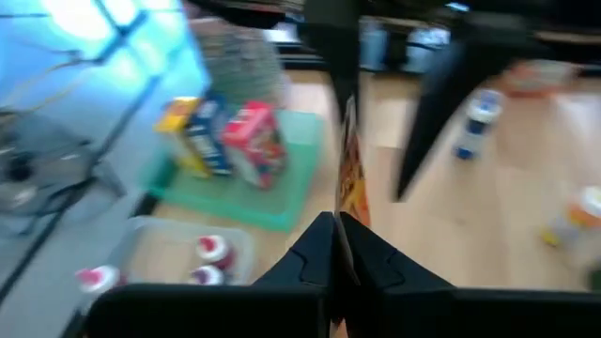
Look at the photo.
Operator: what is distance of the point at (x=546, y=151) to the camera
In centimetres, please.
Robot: The camera sees the point at (x=546, y=151) at a depth of 45.6 cm.
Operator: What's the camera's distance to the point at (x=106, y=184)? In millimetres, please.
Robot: The point at (x=106, y=184) appears at a camera distance of 1679 mm.
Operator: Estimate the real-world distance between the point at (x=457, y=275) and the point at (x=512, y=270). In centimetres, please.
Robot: The direct distance between the point at (x=457, y=275) and the point at (x=512, y=270) works out to 6.5 cm.
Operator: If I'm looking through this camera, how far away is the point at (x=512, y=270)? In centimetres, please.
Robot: The point at (x=512, y=270) sits 37.1 cm from the camera.
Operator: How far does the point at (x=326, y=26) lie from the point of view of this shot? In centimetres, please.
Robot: Looking through the camera, the point at (x=326, y=26) is about 11.2 cm away.
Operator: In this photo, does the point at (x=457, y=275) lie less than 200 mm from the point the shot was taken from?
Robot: no
